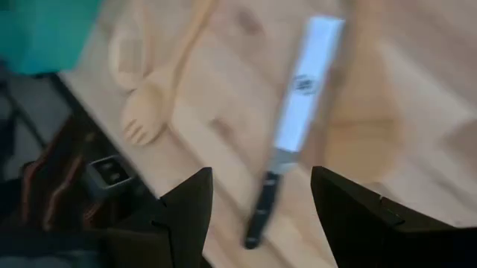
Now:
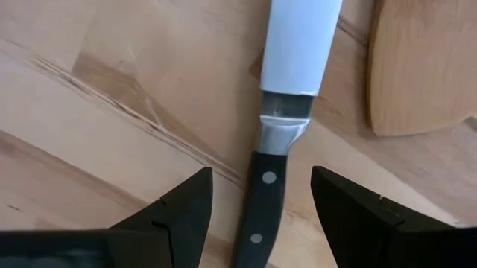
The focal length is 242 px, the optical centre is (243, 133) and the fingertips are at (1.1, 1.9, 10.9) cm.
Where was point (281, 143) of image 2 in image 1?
[278, 169]
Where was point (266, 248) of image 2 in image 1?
[265, 217]
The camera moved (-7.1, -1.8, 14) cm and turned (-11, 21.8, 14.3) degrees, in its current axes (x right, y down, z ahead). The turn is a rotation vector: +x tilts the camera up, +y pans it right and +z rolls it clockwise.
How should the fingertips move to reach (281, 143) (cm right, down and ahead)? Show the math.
Match in image 1: (278, 169)
Lens distortion: small
With the camera's turn undone = (278, 169) rotated by (11, -21.8, -14.3) degrees = (187, 124)
Shift in x = 187 − 281 = -94 px
Pixels from centre = 187 − 243 = -56 px
Depth = (focal length × move right − pixels from centre × move ahead) ÷ shift = (242 × (-7.1) − (-56) × 14) ÷ (-94) = (-1718.2 − (-784)) ÷ (-94) = -934.2 ÷ (-94) = 9.9 cm
Right of the camera = (x − centre x) × depth ÷ focal length = (281 − 243) × 9.9 ÷ 242 = 1.6 cm
Down from the camera = (y − centre y) × depth ÷ focal length = (143 − 133) × 9.9 ÷ 242 = 0.4 cm
Offset = (right, down, depth) − fingertips = (1.6, 0.4, 9.9) − (1.1, 1.9, 10.9) = (0.5, -1.5, -1.0) cm
Is that point where the fingertips would close? maybe
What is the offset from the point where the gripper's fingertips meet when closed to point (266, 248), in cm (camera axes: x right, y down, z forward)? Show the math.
Match in image 1: (265, 217)
Lens distortion: small
With the camera's turn undone = (265, 217) rotated by (11, -21.8, -14.3) degrees = (187, 173)
Shift in x = 187 − 266 = -79 px
Pixels from centre = 187 − 243 = -56 px
Depth = (focal length × move right − pixels from centre × move ahead) ÷ shift = (242 × (-7.1) − (-56) × 14) ÷ (-79) = (-1718.2 − (-784)) ÷ (-79) = -934.2 ÷ (-79) = 11.8 cm
Right of the camera = (x − centre x) × depth ÷ focal length = (266 − 243) × 11.8 ÷ 242 = 1.1 cm
Down from the camera = (y − centre y) × depth ÷ focal length = (248 − 133) × 11.8 ÷ 242 = 5.6 cm
Offset = (right, down, depth) − fingertips = (1.1, 5.6, 11.8) − (1.1, 1.9, 10.9) = (0.0, 3.7, 0.9) cm
Is that point where the fingertips would close? no
